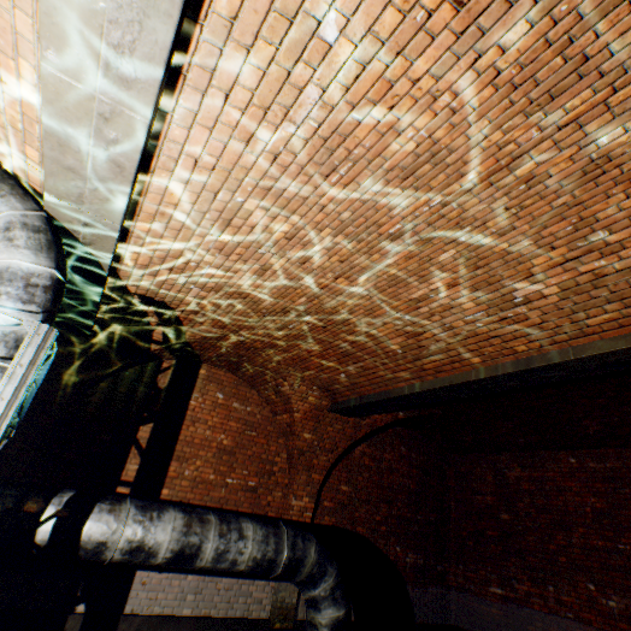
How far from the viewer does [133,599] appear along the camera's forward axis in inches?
247

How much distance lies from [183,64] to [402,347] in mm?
4186

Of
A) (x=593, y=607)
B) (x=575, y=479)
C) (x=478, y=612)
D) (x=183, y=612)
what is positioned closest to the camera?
(x=183, y=612)

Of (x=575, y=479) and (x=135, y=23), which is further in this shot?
(x=575, y=479)

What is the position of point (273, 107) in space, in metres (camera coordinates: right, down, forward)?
(-0.25, -1.28, 2.32)

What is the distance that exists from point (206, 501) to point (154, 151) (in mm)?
6511

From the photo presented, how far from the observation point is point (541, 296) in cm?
373

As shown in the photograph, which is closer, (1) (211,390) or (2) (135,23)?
(2) (135,23)

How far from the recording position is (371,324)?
5082 mm

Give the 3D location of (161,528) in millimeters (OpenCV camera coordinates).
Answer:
(-1708, 2358, 4439)

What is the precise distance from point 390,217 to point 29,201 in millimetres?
2945

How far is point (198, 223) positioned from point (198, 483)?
18.2 ft

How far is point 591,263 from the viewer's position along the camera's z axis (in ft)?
10.6

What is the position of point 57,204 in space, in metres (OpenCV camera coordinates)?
(-2.06, -0.90, 3.10)

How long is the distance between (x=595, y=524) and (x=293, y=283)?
776 cm

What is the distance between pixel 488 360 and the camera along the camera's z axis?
4.87 m

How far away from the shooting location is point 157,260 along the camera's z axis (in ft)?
13.4

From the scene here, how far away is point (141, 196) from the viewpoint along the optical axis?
309cm

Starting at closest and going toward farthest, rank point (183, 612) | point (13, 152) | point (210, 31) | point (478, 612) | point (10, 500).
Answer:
point (210, 31) < point (13, 152) < point (10, 500) < point (183, 612) < point (478, 612)

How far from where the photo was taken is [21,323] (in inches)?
111

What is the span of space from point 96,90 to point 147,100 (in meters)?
0.28

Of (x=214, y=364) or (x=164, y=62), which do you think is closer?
(x=164, y=62)

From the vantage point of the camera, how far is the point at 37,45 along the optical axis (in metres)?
2.09
